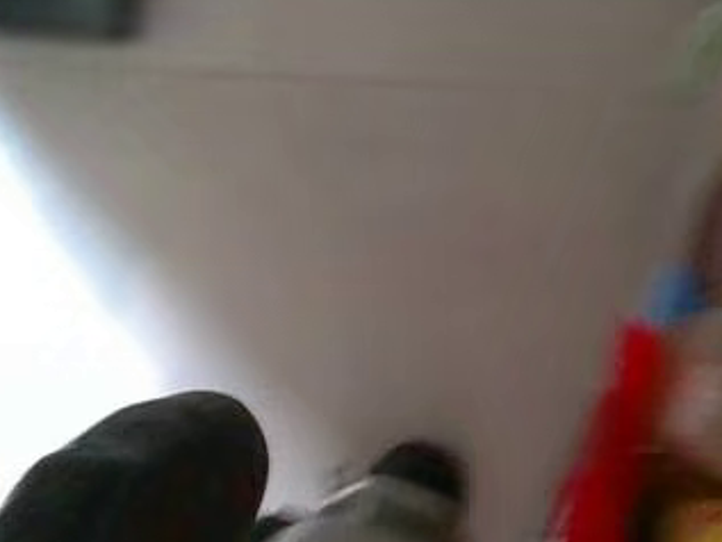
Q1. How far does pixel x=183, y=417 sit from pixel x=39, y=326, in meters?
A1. 0.610 m

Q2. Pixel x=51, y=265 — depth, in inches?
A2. 26.3 in

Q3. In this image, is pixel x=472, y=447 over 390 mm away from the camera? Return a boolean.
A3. true

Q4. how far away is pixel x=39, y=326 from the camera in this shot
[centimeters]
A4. 66.5 cm

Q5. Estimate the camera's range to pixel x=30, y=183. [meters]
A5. 0.672 m

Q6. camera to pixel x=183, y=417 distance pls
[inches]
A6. 3.6 in

